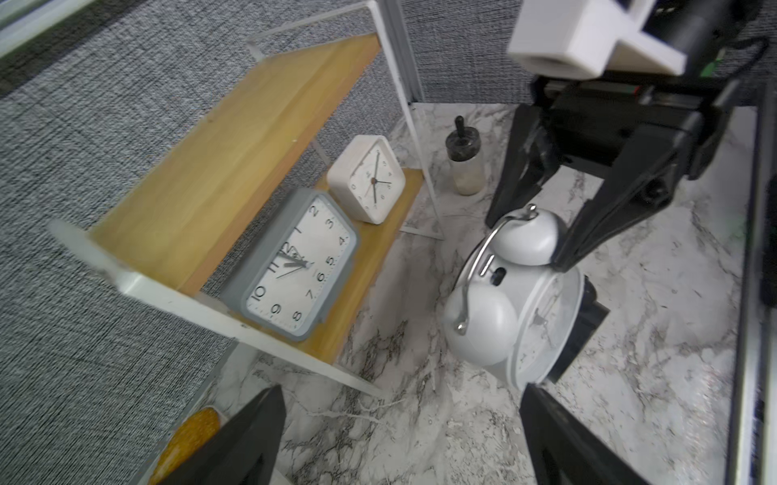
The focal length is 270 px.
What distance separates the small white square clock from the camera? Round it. 34 cm
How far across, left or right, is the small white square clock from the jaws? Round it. left 4 cm
